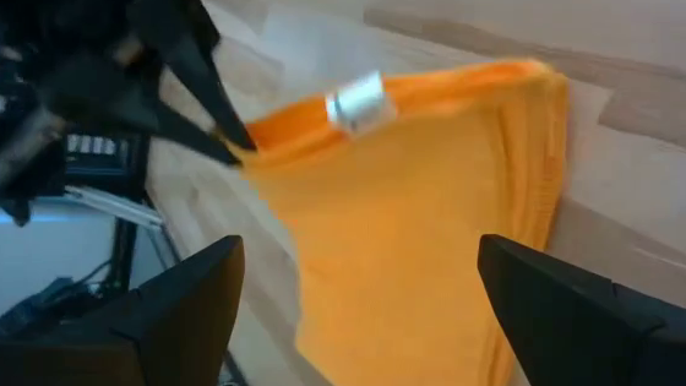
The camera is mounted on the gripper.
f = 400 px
> What's the depth to point 520,76 (inches)?
6.5 inches
> Find which of point 493,216 and point 626,63 lies farther from the camera.
point 493,216
> Along the viewing direction, how far away is point 98,186 (inches)?
23.4 inches
> I'm trying to figure out if point 39,12 or point 179,248 is closer to the camera. Which?
point 39,12
